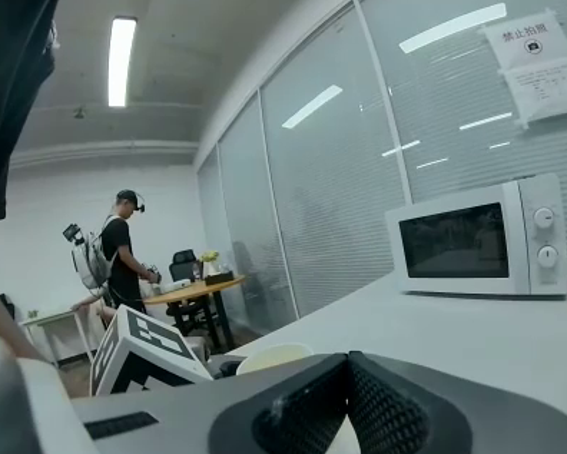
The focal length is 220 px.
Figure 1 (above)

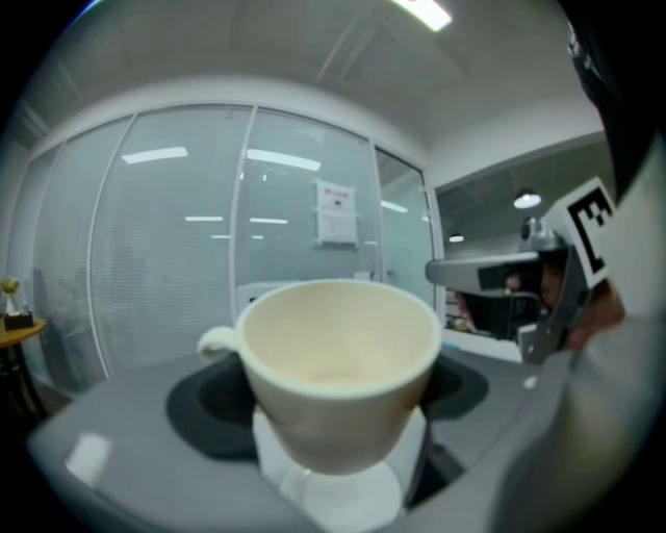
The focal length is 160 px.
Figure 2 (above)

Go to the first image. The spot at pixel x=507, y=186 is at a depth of 0.264 metres.
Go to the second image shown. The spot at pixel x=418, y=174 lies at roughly 1.709 metres from the camera.
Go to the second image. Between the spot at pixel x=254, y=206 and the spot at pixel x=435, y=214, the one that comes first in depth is the spot at pixel x=254, y=206.
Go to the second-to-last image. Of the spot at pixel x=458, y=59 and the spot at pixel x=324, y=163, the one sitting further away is the spot at pixel x=324, y=163.
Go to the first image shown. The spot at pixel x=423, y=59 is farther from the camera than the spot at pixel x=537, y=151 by 0.304 metres.
